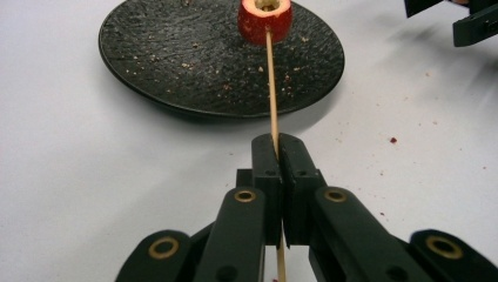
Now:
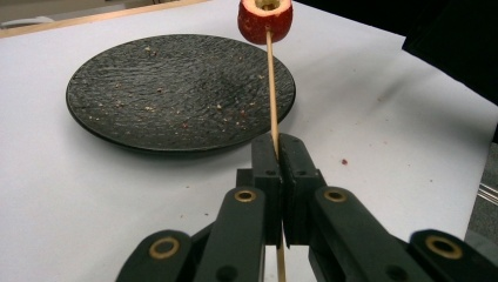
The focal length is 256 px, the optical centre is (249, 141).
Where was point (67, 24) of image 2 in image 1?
out of view
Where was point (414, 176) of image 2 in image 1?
[466, 162]
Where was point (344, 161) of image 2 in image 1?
[393, 139]
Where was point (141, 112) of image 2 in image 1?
[178, 69]
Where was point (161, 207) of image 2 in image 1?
[205, 174]
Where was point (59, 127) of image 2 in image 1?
[90, 79]
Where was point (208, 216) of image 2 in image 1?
hidden
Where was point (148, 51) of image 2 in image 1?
[180, 0]
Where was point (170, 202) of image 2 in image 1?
[214, 169]
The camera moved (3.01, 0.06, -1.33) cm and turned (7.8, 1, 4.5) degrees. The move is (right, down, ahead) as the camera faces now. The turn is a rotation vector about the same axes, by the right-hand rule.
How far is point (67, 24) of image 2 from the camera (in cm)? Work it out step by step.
Match in image 1: out of view, so can't triangulate
Depth by eye ≈ 37.8 cm
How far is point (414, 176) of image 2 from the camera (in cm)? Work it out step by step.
Match in image 1: (466, 162)
Lens distortion: small
Corrected for the turn = (466, 162) rotated by (-7.8, -1, -4.5) degrees = (464, 180)
Shift in x = 464 - 414 = 50 px
Pixels from centre = 464 - 249 = 215 px
Depth = (focal length × move right - pixels from centre × move ahead) / shift = (256 × 3.01 - 215 × (-1.33)) / 50 = (770.56 - (-285.95)) / 50 = 1056.51 / 50 = 21.1 cm
